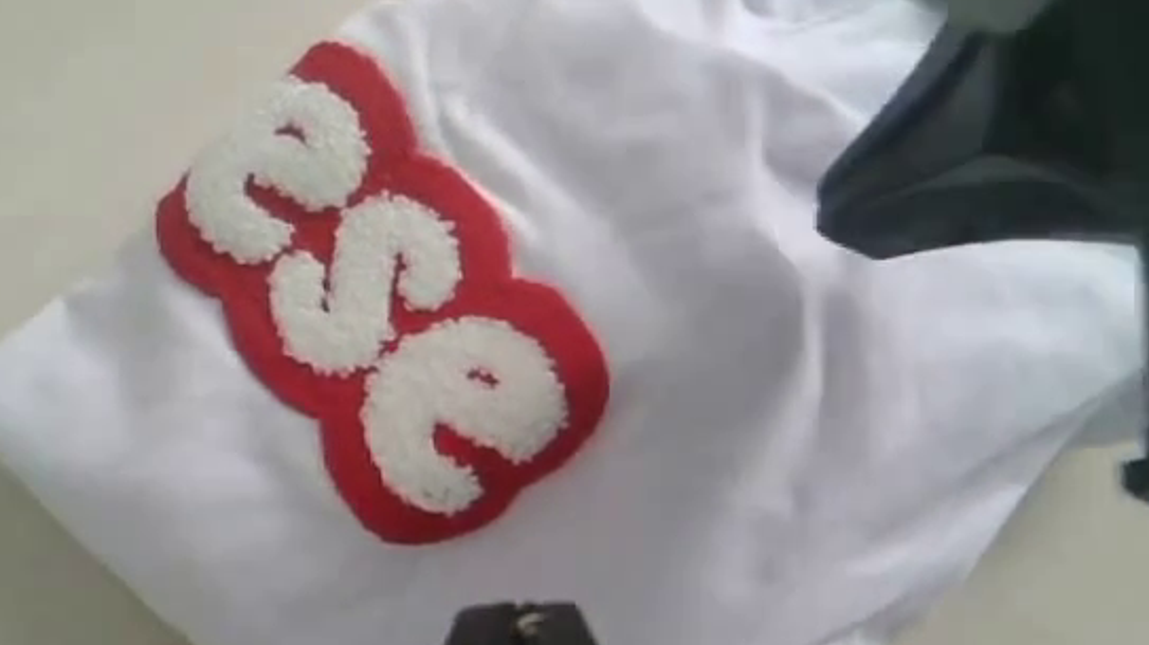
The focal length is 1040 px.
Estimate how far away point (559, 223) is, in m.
0.23
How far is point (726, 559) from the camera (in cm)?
22.9
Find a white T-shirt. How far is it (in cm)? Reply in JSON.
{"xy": [515, 337], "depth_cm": 22.9}
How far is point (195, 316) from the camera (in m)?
0.24
